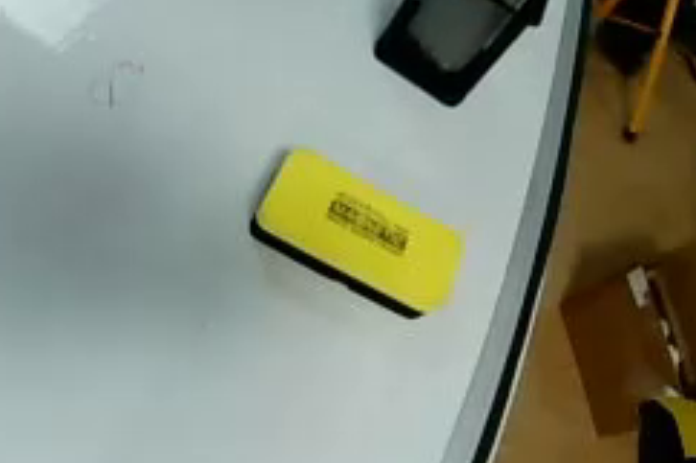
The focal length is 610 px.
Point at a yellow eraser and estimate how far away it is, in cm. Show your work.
Position in the image: (323, 217)
Edge pixels: (271, 188), (450, 287)
Span in the image = sqrt((450 - 271)**2 + (287 - 188)**2) = 205 px
Real span ~ 11.0 cm
Depth = focal length * real span / span in the image = 610 * 11.0 / 205 = 32.7 cm
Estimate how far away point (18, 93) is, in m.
0.32
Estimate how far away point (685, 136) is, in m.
1.83
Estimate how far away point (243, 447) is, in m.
0.26
